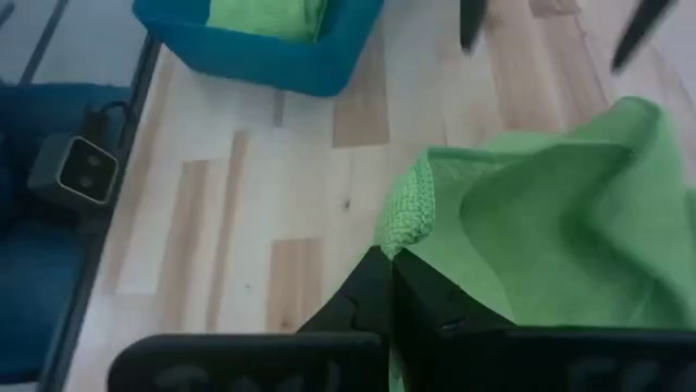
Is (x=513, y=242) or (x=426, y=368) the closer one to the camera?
(x=426, y=368)

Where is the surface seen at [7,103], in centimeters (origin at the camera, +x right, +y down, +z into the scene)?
(-74.6, -20.4, 75.8)

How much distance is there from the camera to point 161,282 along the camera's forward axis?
262mm

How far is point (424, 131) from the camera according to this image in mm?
278

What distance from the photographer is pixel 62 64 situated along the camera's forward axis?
1.470 metres

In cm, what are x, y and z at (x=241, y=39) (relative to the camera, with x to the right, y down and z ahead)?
(-8.1, -11.9, 26.4)

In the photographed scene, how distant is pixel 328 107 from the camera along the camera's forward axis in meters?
0.302

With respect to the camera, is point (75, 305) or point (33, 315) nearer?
point (75, 305)

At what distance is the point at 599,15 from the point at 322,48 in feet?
0.788

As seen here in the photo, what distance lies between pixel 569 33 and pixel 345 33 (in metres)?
0.190

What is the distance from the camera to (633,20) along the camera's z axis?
134 millimetres

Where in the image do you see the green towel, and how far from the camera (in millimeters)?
[411, 218], 108 millimeters

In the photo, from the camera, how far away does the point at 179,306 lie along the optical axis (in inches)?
9.95

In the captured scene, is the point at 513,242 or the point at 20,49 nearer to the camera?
the point at 513,242

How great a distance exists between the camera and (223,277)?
257 mm

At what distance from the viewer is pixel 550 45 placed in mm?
291

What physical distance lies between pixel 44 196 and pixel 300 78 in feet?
0.710
